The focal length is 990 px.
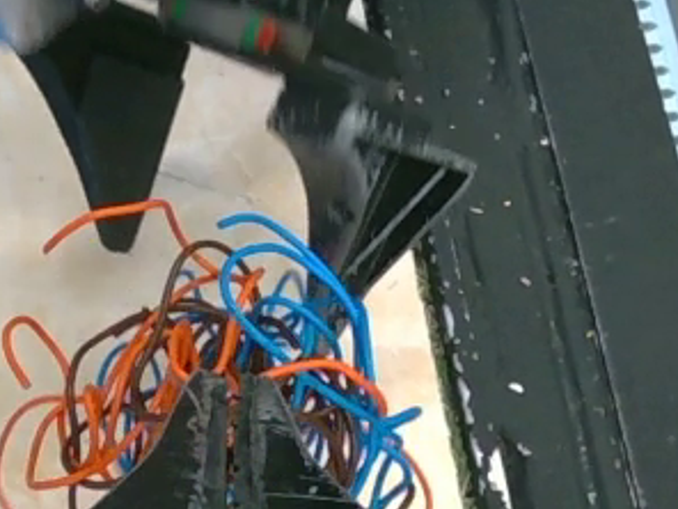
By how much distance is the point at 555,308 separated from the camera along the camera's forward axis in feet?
1.421

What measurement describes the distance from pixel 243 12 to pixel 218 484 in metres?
0.159

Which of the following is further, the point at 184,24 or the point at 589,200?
the point at 589,200

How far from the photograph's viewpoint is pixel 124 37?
0.317 meters

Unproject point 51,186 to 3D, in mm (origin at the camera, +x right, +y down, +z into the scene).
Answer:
(-128, -30, 431)

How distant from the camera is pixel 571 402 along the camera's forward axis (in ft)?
1.393

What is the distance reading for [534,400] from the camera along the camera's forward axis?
1.391ft

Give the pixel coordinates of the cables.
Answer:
[209, 356]

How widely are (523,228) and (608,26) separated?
0.103 metres

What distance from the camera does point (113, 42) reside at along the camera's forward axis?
313 mm

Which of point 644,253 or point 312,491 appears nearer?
point 312,491

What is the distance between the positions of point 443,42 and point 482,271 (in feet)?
0.351

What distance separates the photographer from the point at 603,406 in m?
0.425

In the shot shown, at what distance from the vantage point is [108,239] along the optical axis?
1.152ft

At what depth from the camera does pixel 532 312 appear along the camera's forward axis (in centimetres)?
43.2

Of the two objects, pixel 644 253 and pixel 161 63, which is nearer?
pixel 161 63

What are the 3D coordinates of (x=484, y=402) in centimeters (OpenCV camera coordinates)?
(6.0, 6.2, 42.2)
